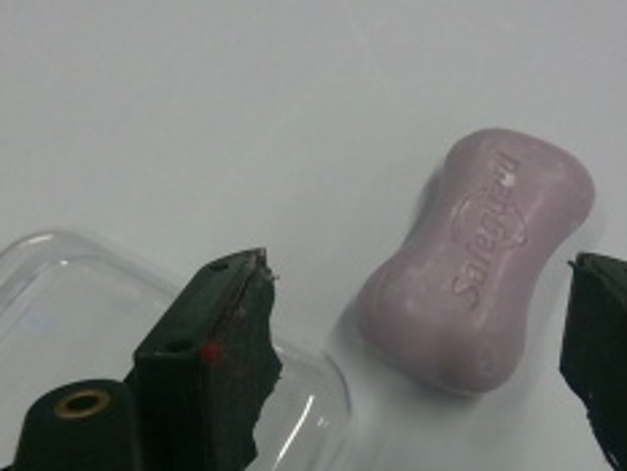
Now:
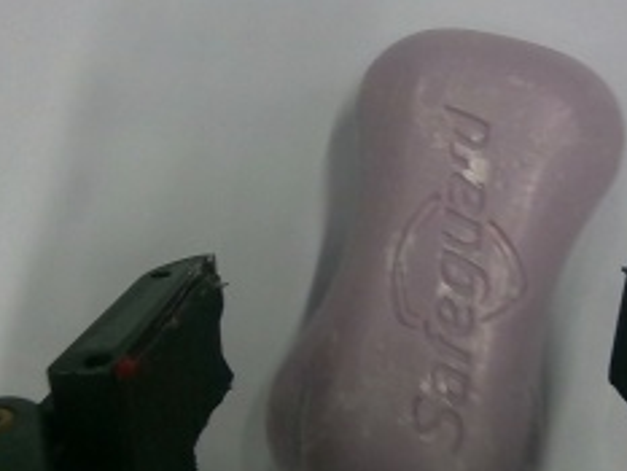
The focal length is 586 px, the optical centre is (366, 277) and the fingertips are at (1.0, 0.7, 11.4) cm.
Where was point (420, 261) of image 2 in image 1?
[471, 215]
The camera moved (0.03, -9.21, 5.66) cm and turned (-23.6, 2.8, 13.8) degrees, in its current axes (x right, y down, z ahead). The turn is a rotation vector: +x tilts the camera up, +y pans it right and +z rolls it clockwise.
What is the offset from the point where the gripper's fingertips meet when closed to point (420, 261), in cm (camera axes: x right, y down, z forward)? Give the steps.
Same point in image 1: (471, 215)
Lens distortion: small
Without the rotation = (471, 215) rotated by (23.6, -2.8, -13.8) degrees = (403, -77)
Shift in y = -77 - 261 = -338 px
Pixels from centre = -77 - 277 = -354 px
Depth = (focal length * move down - pixels from centre * move ahead) / shift = (586 * (-9.21) - (-354) * 5.66) / (-338) = (-5397.06 - (-2003.64)) / (-338) = -3393.42 / (-338) = 10.0 cm
Right of the camera = (x - centre x) * depth / focal length = (420 - 366) * 10.0 / 586 = 0.9 cm
Down from the camera = (y - centre y) * depth / focal length = (261 - 277) * 10.0 / 586 = -0.3 cm
From the fingertips = (right, down, depth) - fingertips = (0.9, -0.3, 10.0) - (1.0, 0.7, 11.4) = (-0.1, -1.0, -1.4) cm
Between the fingers? maybe
